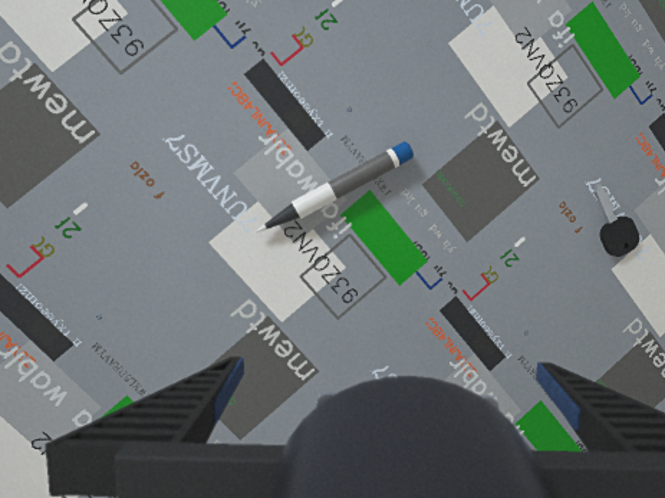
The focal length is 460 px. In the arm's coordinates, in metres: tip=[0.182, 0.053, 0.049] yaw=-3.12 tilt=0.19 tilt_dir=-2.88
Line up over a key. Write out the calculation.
Key: at (615, 227)
Going straight down, the gripper lands at: (351, 300)
Error right in the image ~ 0.156 m
Error up in the image ~ 0.040 m
Image right, in the arm's axes = (cos(yaw), sin(yaw)) = (cos(-3.12), sin(-3.12)) = (-1.000, -0.022)
Image up, in the arm's axes = (-sin(yaw), cos(yaw)) = (0.022, -1.000)
Move = error right * image right + error up * image up = 0.156 * (-1.000, -0.022) + 0.040 * (0.022, -1.000) = (-0.155, -0.043) m
Goal = tip + move = (0.182, 0.053) + (-0.155, -0.043) = (0.027, 0.010) m
Length of the move = sqrt((-0.155)**2 + (-0.043)**2) = 0.161 m
Lined up to begin with (within 0.02 m)? 0.161 >= 0.02, so no
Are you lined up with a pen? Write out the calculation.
Pen: at (342, 185)
Going straight down, the gripper lands at: (351, 300)
Error right in the image ~ -0.007 m
Error up in the image ~ 0.062 m
Image right, in the arm's axes = (cos(yaw), sin(yaw)) = (cos(-3.12), sin(-3.12)) = (-1.000, -0.022)
Image up, in the arm's axes = (-sin(yaw), cos(yaw)) = (0.022, -1.000)
Move = error right * image right + error up * image up = -0.007 * (-1.000, -0.022) + 0.062 * (0.022, -1.000) = (0.008, -0.062) m
Goal = tip + move = (0.182, 0.053) + (0.008, -0.062) = (0.190, -0.009) m
Length of the move = sqrt(0.008**2 + (-0.062)**2) = 0.063 m
Lined up (within 0.02 m)? 0.063 >= 0.02, so no
